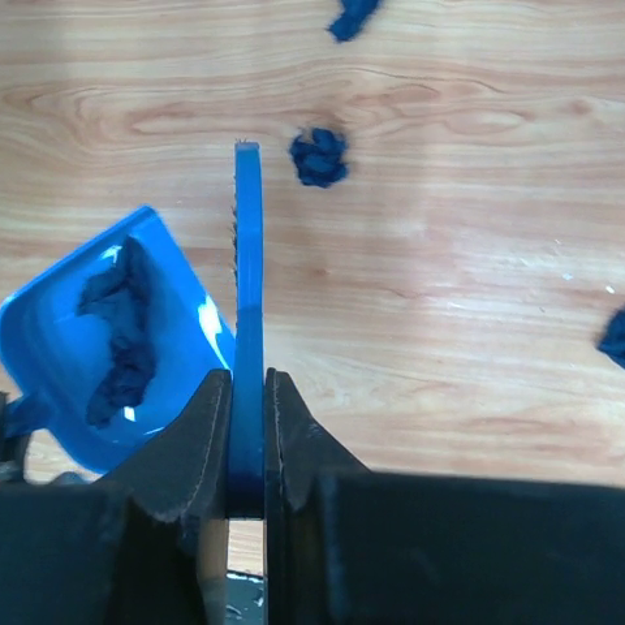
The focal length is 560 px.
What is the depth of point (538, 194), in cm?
34.3
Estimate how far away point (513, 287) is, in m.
0.36
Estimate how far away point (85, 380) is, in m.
0.31
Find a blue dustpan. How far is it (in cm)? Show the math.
Location: (50, 341)
Edge pixels: (10, 416), (201, 286)
Size in pixels = sqrt((201 - 10)^2 + (416 - 286)^2) = 231 px
Actual size ≈ 12.7 cm
Depth = focal length * actual size / size in pixels = 560 * 12.7 / 231 = 30.8 cm
